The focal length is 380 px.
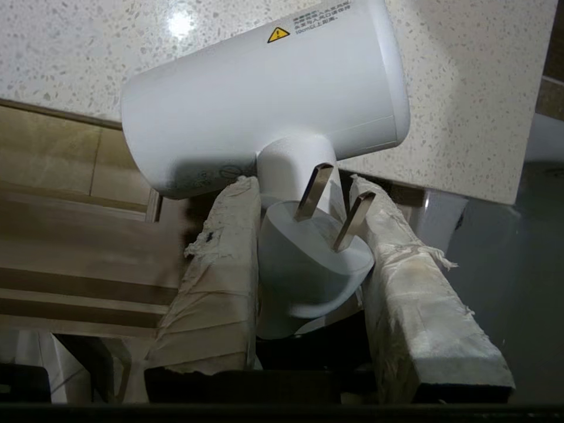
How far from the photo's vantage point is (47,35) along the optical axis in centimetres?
25.9

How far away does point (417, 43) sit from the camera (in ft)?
1.077

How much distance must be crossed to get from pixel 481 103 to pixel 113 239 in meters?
0.699

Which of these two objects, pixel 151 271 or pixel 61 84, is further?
pixel 151 271

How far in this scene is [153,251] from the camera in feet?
2.621

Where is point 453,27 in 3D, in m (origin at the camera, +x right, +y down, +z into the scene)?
(0.152, -0.164, 0.337)

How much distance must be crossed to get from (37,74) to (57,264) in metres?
0.602

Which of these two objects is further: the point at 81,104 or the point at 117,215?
the point at 117,215

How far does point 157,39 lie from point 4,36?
0.101m

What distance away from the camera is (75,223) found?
750mm

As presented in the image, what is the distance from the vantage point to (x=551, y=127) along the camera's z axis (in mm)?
651

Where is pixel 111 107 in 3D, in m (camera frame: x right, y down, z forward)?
(-0.124, -0.076, 0.271)

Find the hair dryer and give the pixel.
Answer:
[260, 100]

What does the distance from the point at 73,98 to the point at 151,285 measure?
60.5 cm

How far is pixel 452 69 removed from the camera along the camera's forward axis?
1.113 feet

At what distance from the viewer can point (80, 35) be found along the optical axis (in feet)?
0.867

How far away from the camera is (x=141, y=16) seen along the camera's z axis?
273 mm
